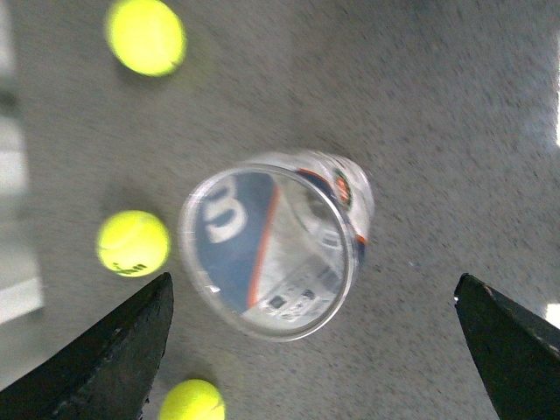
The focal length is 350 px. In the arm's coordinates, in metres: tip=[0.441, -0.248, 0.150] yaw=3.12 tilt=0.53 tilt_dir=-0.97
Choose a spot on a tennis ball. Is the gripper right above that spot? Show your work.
Tennis ball: pixel (133, 238)
Going straight down, the gripper lands at: (369, 216)
Error right in the image: about -0.219 m
Error up in the image: about -0.029 m
Image right, in the arm's axes = (cos(yaw), sin(yaw)) = (cos(3.12), sin(3.12)) = (-1.000, 0.022)
Image up, in the arm's axes = (-sin(yaw), cos(yaw)) = (-0.022, -1.000)
Move = error right * image right + error up * image up = -0.219 * (-1.000, 0.022) + (-0.029) * (-0.022, -1.000) = (0.220, 0.024) m
New position = tip + move = (0.441, -0.248) + (0.220, 0.024) = (0.661, -0.224) m
Distance to move = sqrt(0.220^2 + 0.024^2) = 0.221 m
Lined up (within 0.02 m)? 0.221 >= 0.02, so no
